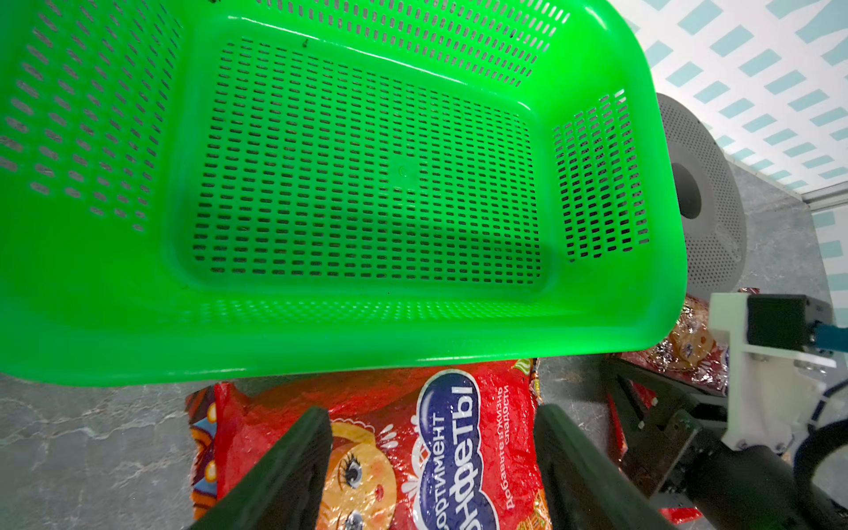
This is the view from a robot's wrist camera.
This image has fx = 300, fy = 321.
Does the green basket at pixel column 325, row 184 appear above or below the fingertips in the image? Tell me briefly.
In the image, the green basket at pixel column 325, row 184 is above the fingertips.
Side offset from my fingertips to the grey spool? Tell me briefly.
285 millimeters to the right or so.
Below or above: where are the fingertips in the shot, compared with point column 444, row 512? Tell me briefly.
The fingertips appear above point column 444, row 512 in the shot.
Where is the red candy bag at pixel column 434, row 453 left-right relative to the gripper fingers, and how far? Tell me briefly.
4 millimeters to the right, roughly.
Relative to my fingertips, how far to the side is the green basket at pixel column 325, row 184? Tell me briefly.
77 millimeters to the left, more or less.
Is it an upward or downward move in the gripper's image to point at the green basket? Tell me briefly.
Direction: up.
